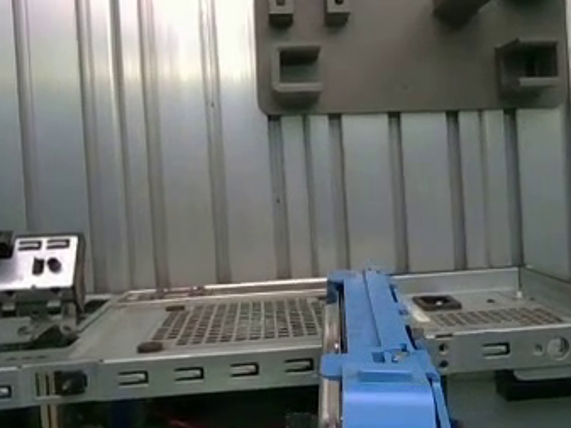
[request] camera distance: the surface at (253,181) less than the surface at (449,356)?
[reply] nope
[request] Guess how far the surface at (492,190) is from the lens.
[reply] Somewhere near 44.6 cm.
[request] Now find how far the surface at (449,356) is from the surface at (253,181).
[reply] The distance is about 20.6 cm.
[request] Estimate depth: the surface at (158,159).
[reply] I'd estimate 44.2 cm.
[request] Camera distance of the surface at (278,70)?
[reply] I'd estimate 40.1 cm.
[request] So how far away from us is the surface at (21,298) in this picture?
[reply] Looks like 31.4 cm.
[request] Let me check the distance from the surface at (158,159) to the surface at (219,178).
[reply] Close to 4.1 cm.
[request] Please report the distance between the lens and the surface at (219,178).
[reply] Roughly 44.3 cm from the viewpoint.
